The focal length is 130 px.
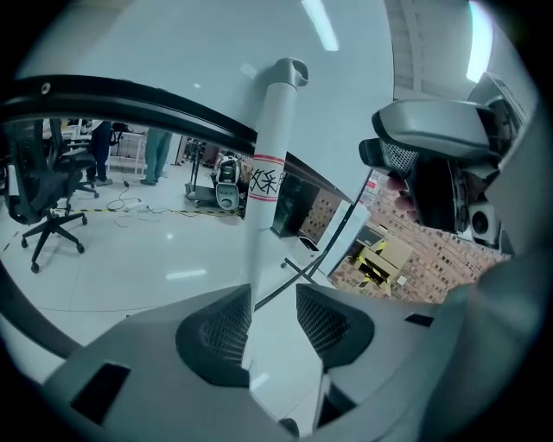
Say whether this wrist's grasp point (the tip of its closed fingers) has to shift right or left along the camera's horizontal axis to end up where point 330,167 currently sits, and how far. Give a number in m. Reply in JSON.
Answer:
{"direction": "right", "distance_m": 0.103}

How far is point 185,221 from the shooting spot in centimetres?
122.9

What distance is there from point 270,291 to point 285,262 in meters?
0.35

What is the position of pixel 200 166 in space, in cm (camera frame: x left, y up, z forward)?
(230.2, 161.7, 381.4)

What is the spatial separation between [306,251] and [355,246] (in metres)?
0.52

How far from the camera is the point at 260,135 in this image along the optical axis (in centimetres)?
9.1

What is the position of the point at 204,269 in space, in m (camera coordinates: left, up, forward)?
(0.485, -0.394, 0.844)

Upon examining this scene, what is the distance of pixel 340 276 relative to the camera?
1.16 meters

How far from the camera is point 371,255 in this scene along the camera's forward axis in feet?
3.21

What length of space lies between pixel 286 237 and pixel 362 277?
107.9 centimetres

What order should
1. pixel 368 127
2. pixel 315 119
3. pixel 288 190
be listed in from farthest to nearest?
pixel 288 190, pixel 368 127, pixel 315 119

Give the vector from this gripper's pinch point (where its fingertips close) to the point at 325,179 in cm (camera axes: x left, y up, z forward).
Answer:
(-9.6, 12.2, 12.6)

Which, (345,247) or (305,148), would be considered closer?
(305,148)

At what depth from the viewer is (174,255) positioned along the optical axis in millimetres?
819

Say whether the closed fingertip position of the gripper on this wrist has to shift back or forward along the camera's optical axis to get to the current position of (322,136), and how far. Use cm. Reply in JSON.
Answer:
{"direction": "forward", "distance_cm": 5.1}

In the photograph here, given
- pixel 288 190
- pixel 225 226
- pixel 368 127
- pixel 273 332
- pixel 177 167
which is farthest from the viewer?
pixel 177 167

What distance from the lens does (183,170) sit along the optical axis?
2867 millimetres

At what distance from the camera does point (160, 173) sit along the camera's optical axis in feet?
5.68

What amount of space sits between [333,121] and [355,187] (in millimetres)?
496

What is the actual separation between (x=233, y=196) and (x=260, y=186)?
64.37 inches

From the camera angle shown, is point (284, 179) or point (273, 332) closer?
point (273, 332)

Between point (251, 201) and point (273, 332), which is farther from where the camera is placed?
point (273, 332)

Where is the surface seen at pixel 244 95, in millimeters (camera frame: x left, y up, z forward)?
(19, 85, 72)

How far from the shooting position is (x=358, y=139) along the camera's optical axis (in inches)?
10.85

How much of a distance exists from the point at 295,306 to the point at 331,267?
638 mm

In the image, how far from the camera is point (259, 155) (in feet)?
0.31

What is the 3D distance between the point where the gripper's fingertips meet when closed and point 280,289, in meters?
0.47
